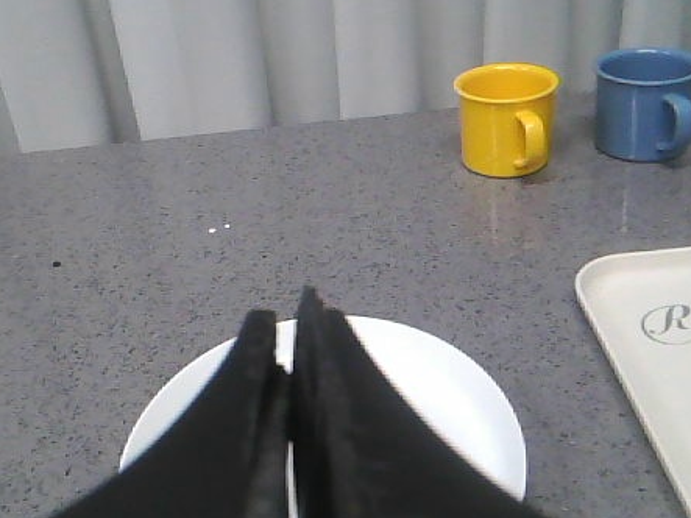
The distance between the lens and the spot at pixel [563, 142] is 64.5 cm.
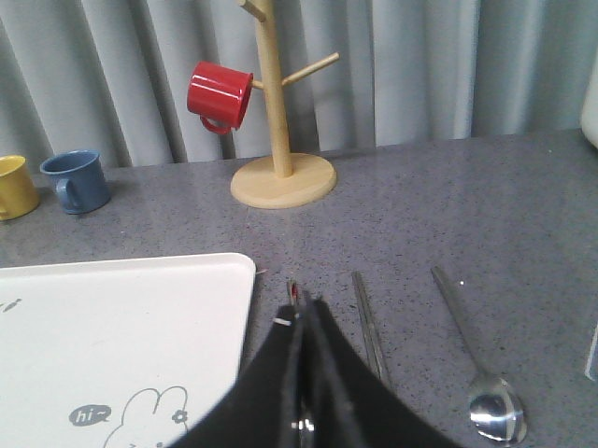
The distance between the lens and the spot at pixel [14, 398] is 37.2 cm.
